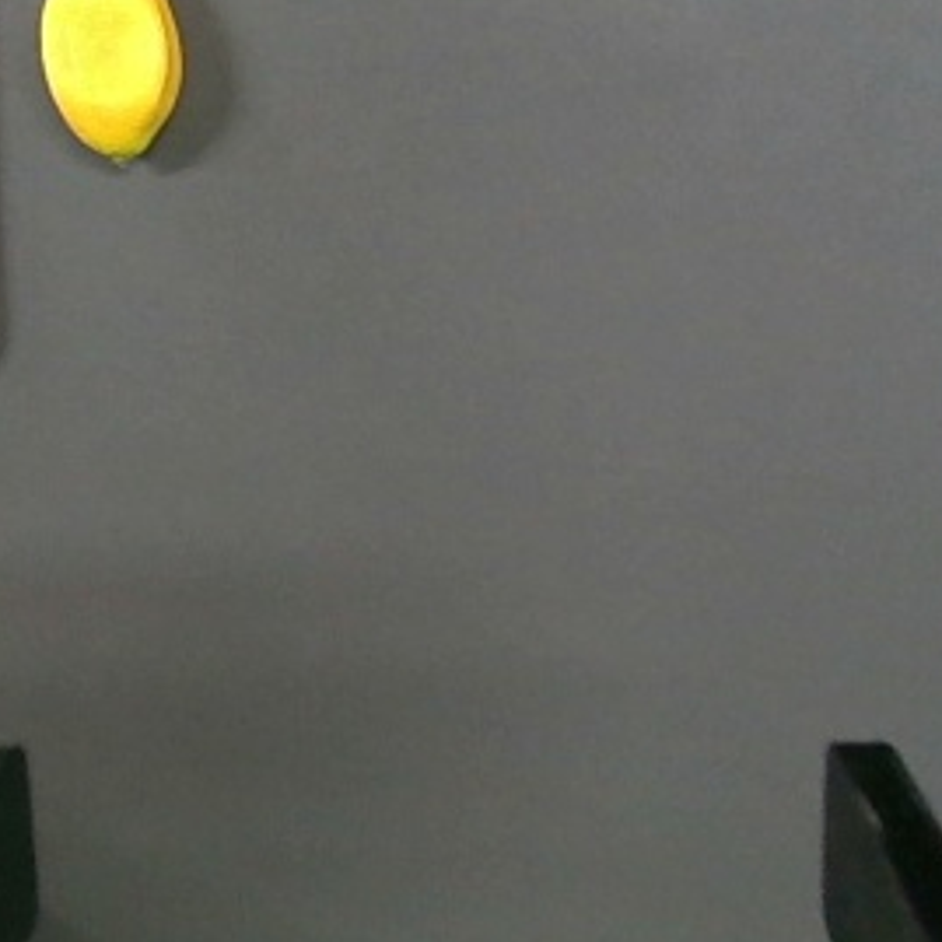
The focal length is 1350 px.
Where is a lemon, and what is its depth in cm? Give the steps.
Pixel: (106, 15)
Endpoints: (43, 59), (180, 59)
Apparent size = 180 - 43 = 137 px
Actual size ≈ 5.6 cm
Distance from the camera = focal length * actual size / apparent size = 1350 * 5.6 / 137 = 55.2 cm
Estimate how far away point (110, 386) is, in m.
0.613
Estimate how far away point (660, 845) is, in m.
0.630
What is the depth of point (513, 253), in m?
0.602
